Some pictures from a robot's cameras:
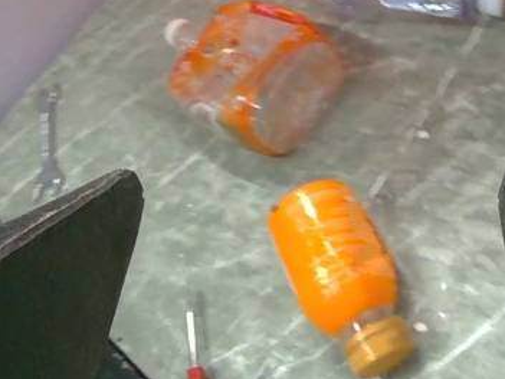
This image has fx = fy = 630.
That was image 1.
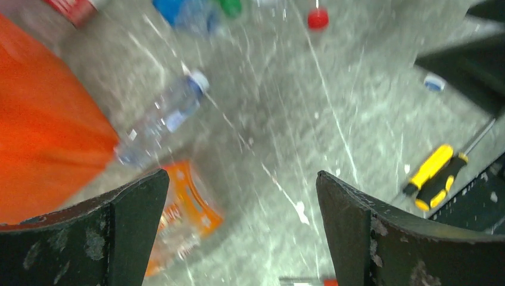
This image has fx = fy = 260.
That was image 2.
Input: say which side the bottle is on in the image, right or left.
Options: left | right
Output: left
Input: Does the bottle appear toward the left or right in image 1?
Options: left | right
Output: right
